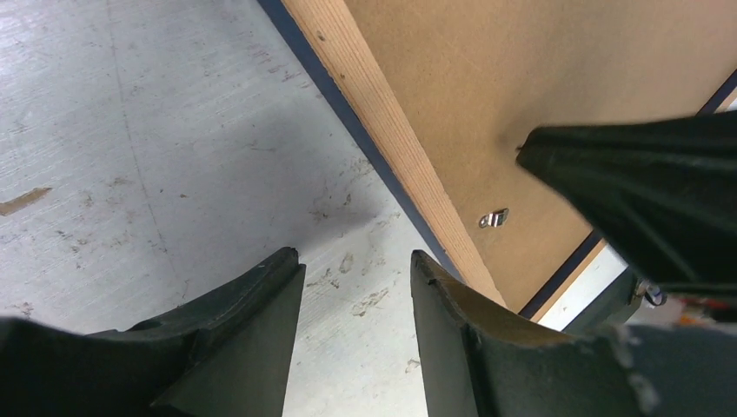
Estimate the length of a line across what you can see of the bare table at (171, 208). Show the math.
Actual span ~ 13.1 cm
Edge pixels: (22, 208), (401, 208)
Span in the image = 401 - 22 = 379 px
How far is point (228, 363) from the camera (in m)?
0.074
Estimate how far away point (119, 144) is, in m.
0.103
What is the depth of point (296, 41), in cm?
11.5
